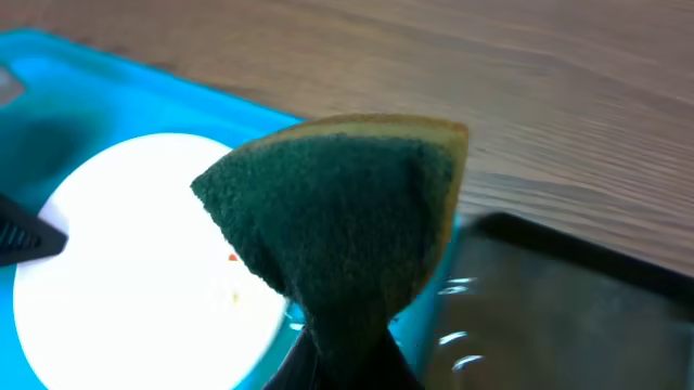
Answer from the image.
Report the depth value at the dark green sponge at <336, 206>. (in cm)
Maybe 6.8 centimetres.
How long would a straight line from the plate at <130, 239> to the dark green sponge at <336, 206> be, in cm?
Looks like 24.4 centimetres.
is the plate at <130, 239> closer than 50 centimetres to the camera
Yes
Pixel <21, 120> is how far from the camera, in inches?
Close to 11.2 inches.
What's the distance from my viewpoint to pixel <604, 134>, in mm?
Its depth is about 263 millimetres.
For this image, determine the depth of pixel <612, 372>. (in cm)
It's roughly 22.5 centimetres from the lens.
